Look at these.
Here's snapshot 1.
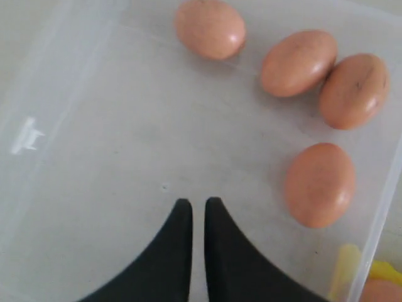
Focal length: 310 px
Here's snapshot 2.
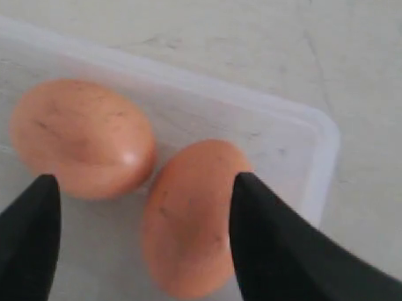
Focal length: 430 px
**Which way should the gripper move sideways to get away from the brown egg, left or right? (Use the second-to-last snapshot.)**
left

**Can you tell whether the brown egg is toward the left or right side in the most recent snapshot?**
left

